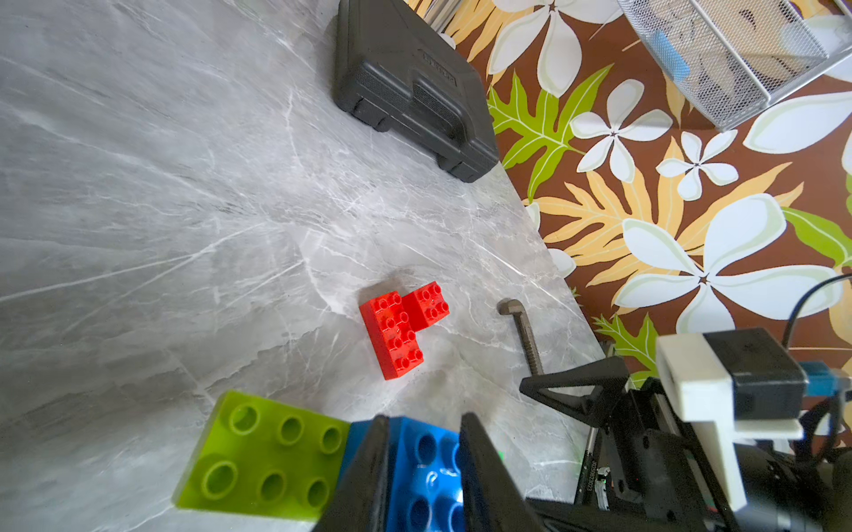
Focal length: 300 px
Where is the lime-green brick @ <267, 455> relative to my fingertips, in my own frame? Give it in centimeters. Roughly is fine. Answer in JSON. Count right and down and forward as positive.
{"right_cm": -5, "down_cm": 1, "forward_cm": 0}
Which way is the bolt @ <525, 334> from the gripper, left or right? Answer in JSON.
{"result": "right"}
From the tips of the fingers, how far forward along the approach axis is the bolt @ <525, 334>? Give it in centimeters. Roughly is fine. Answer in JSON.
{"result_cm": 26}
